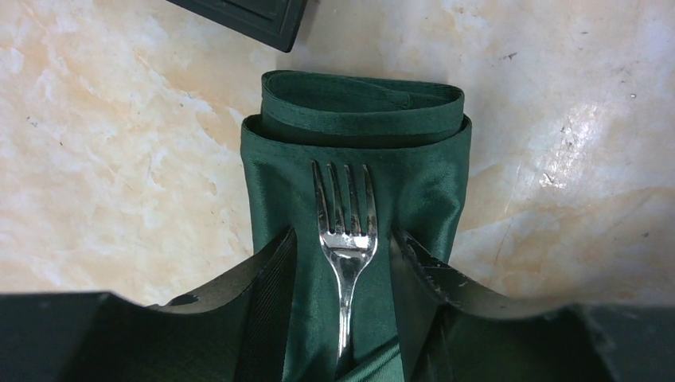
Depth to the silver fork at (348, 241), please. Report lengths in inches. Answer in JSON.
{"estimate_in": 5.6}

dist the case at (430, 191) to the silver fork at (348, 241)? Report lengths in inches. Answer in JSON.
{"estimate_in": 1.5}

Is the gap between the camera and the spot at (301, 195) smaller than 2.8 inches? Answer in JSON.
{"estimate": false}

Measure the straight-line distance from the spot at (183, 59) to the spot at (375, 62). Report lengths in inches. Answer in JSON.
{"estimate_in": 3.3}

